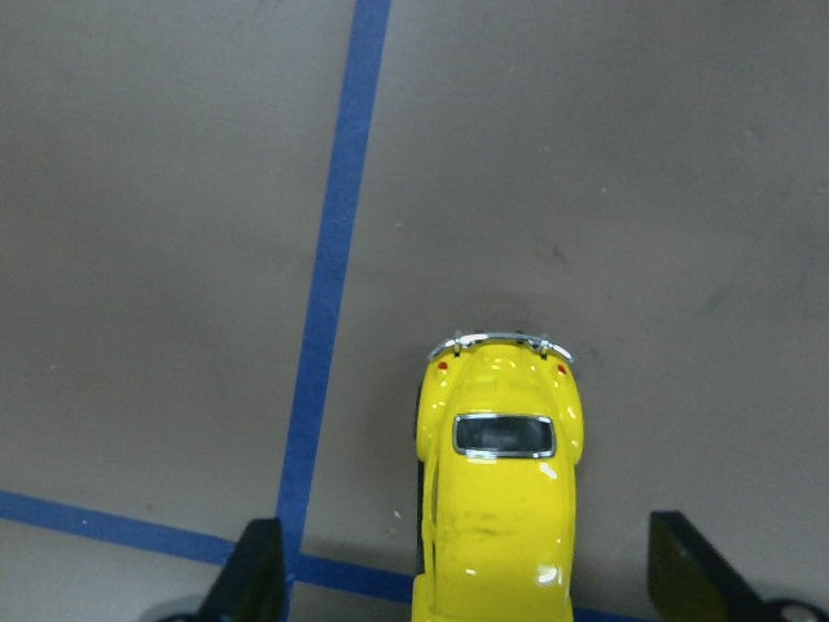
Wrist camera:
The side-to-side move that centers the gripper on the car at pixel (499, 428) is 1.0cm to the right.
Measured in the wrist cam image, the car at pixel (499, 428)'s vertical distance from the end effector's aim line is 2.8cm up.
